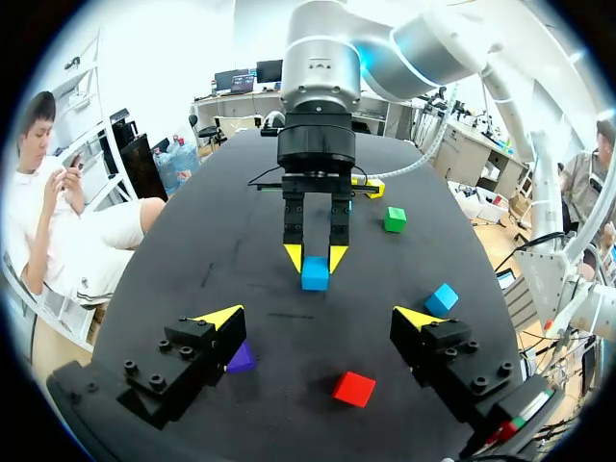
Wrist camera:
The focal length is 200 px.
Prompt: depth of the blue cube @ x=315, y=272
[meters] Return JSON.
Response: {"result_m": 0.228}

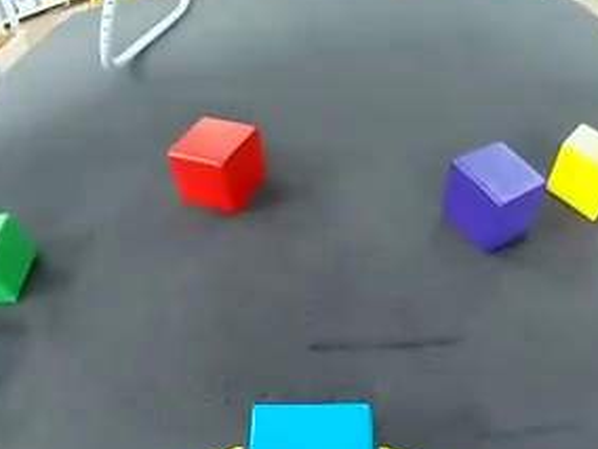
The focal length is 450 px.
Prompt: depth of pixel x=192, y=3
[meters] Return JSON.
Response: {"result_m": 0.438}

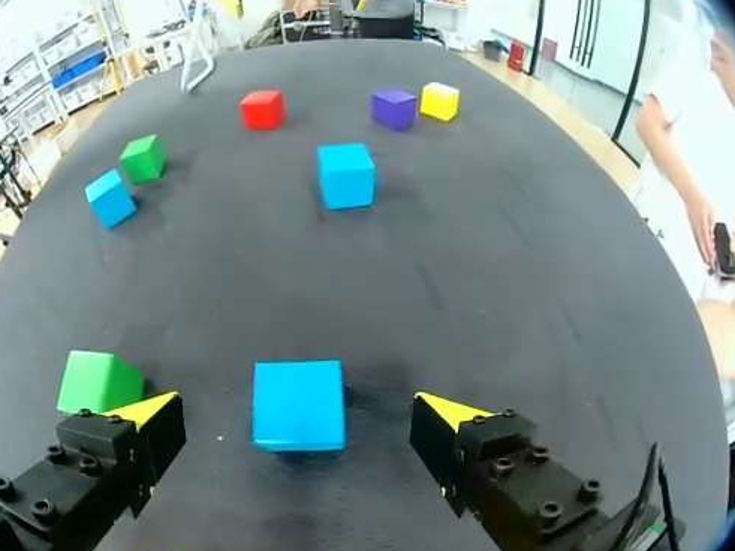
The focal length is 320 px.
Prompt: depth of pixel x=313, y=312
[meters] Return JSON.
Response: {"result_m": 0.152}

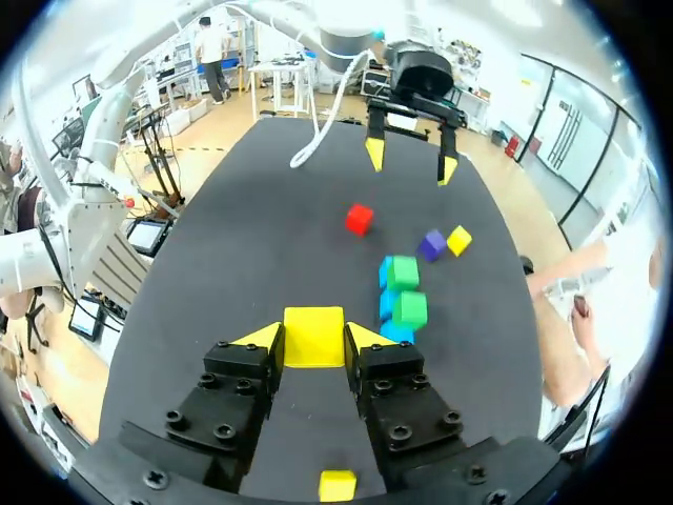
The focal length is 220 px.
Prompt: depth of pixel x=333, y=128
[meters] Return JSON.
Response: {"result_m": 0.557}

